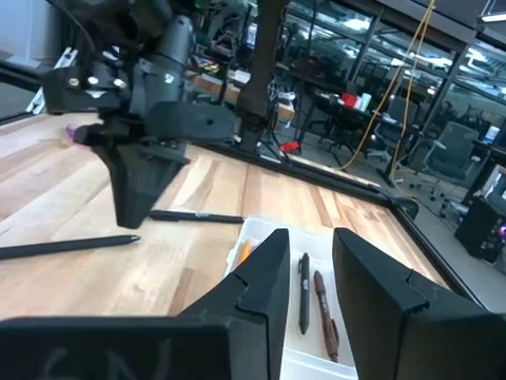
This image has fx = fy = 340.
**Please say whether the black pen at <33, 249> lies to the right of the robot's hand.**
No

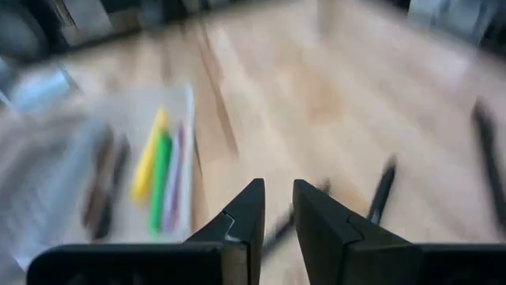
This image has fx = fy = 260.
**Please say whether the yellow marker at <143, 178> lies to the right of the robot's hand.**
No

